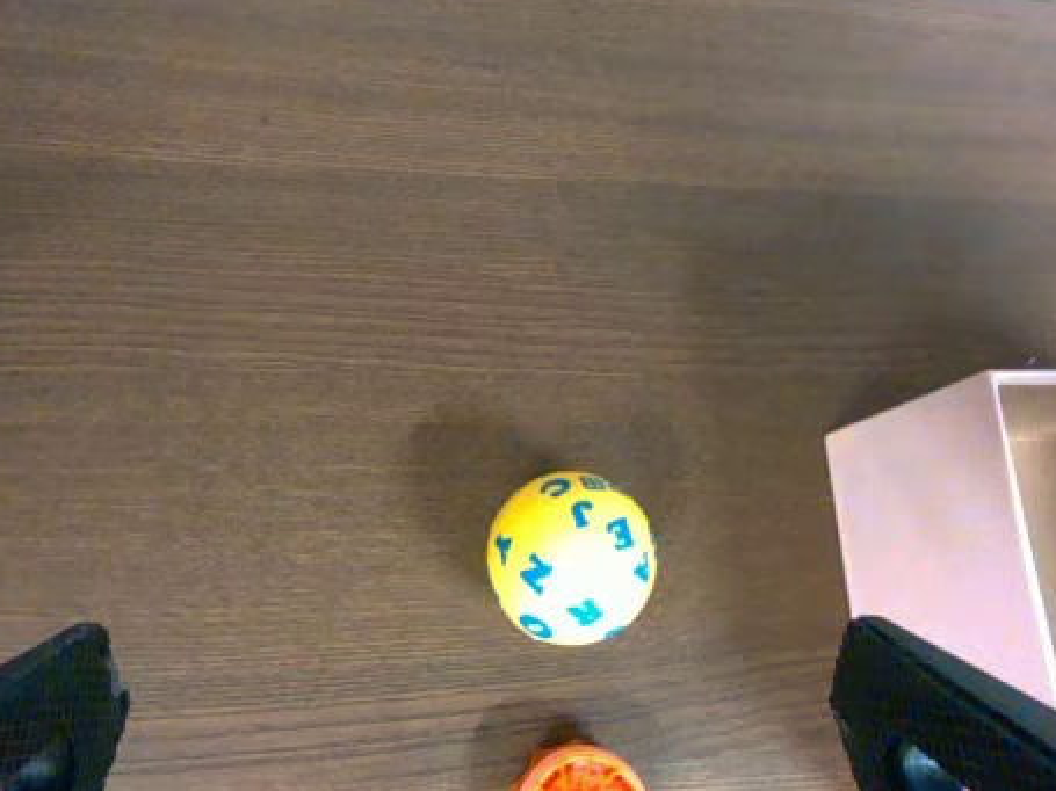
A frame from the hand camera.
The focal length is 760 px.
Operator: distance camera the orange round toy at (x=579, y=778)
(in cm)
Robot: roughly 29 cm
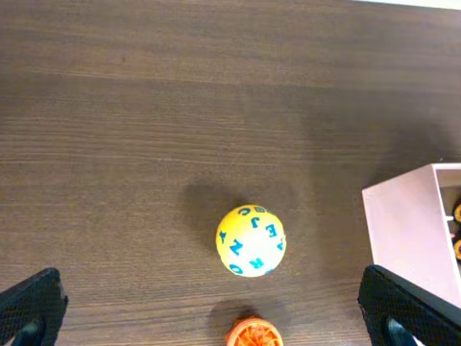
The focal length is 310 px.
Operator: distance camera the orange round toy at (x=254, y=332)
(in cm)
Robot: roughly 29 cm
